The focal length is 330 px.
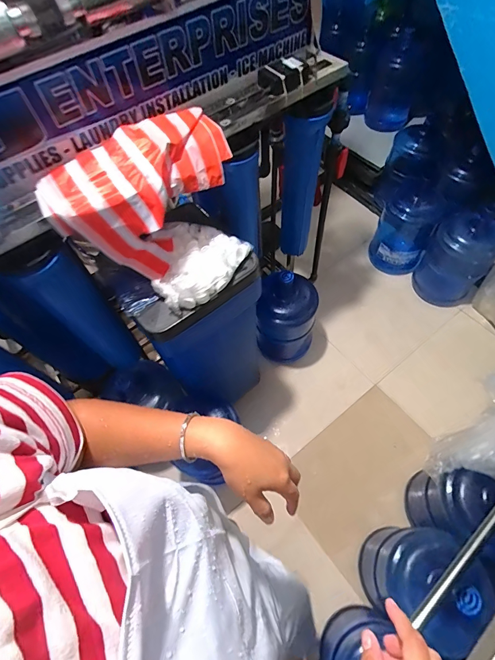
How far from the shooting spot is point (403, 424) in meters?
1.438

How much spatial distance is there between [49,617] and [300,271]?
5.215 feet

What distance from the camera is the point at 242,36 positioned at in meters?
0.723

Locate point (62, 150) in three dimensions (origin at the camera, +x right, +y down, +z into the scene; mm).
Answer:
(-366, -356, 662)

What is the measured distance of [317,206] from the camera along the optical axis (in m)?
1.241

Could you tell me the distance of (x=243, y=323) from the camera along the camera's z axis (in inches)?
39.67

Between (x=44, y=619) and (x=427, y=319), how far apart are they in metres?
1.756

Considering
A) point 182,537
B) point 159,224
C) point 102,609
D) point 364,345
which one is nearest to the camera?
point 102,609

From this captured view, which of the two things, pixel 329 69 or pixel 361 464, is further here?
pixel 361 464

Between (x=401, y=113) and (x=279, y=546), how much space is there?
8.118 ft

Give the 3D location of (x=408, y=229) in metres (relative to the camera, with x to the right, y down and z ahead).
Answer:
(0.742, -0.464, 1.549)

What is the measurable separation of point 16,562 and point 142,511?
0.078 m

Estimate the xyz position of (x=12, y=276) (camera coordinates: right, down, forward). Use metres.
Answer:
(-0.438, -0.099, 0.625)

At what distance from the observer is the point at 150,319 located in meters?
0.767

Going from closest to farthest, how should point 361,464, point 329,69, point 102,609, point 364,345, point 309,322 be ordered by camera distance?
point 102,609
point 329,69
point 309,322
point 361,464
point 364,345

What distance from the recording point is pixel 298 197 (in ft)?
3.651

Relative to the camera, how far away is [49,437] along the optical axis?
0.278 metres

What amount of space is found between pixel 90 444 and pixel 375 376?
1.346m

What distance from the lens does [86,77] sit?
61.1 centimetres

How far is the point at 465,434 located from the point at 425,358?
54.7cm

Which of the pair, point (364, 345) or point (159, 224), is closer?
point (159, 224)

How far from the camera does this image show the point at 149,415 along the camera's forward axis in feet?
1.346

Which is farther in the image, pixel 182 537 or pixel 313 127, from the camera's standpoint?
pixel 313 127
